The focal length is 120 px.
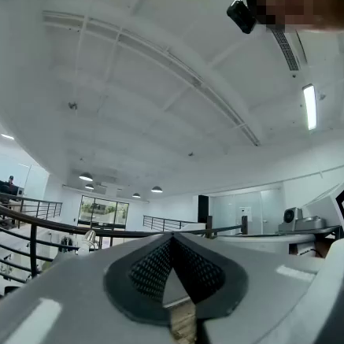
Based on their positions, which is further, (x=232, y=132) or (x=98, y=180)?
(x=98, y=180)

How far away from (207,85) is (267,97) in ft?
4.682

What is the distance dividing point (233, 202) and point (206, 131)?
3880mm

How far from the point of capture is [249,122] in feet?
8.344

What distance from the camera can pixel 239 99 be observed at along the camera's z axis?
6.836 feet

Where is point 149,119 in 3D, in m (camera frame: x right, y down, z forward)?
(-0.632, -1.471, 3.123)

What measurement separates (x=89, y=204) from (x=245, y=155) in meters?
8.555

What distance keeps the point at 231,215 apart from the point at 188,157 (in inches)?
138.49

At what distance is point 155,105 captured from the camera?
8.871 ft

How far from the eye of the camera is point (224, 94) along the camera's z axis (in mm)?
1979

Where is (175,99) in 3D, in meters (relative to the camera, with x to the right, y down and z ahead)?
(0.073, -1.672, 2.503)

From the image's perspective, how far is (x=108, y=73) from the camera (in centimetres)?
183.8

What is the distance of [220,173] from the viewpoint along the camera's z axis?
4.341 m

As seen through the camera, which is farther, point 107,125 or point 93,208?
point 93,208

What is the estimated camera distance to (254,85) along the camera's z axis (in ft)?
5.812

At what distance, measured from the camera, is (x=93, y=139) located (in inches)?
155.57

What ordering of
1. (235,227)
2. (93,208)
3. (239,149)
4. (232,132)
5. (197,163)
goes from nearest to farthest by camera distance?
(235,227) → (232,132) → (239,149) → (197,163) → (93,208)
